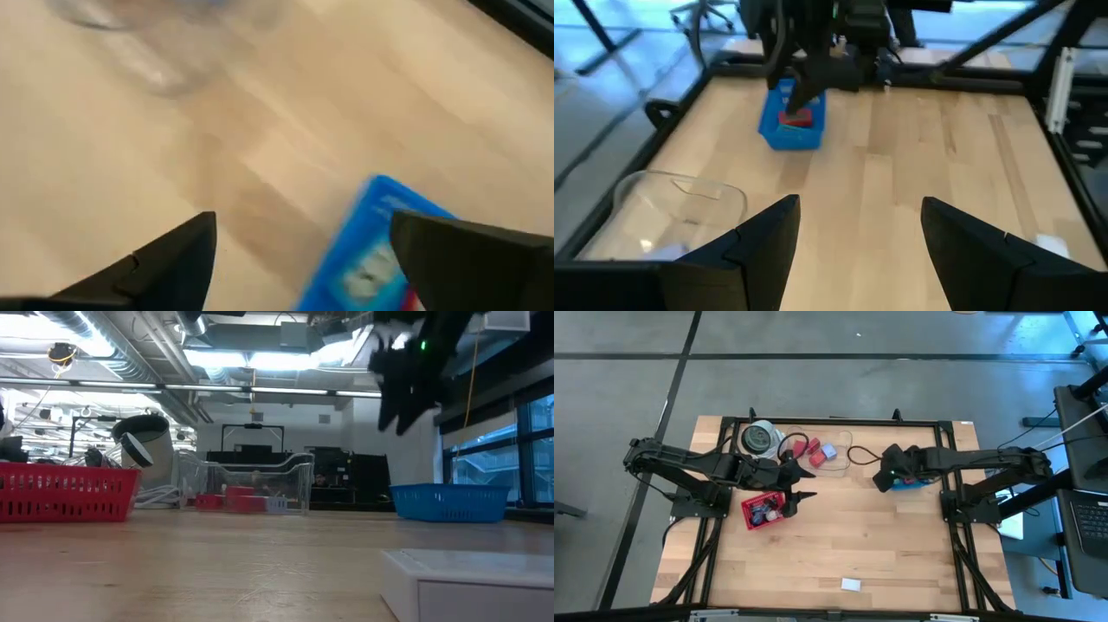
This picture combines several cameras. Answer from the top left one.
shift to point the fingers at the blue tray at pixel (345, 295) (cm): right 4 and down 11
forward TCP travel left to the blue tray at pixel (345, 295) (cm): 9
